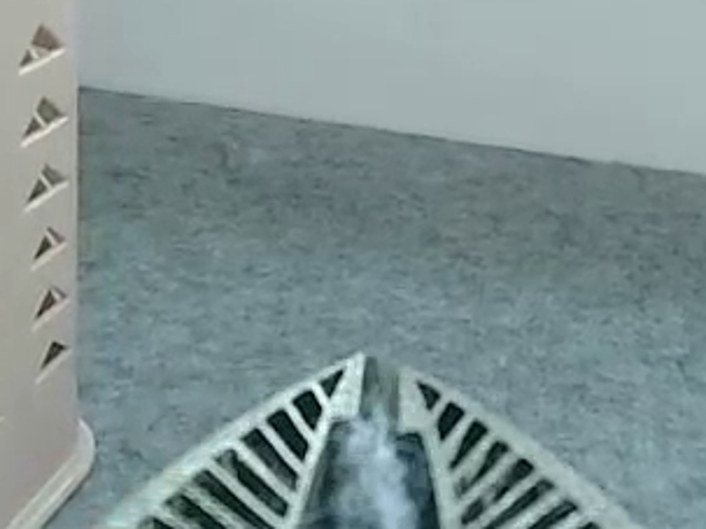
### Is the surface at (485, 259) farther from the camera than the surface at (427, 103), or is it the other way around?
the surface at (427, 103)

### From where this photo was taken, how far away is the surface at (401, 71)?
46.6 centimeters

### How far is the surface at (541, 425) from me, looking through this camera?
32.3 centimeters

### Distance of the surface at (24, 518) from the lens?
27.1 centimeters

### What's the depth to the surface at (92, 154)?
43.4 centimeters

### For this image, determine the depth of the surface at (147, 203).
40.7 centimeters

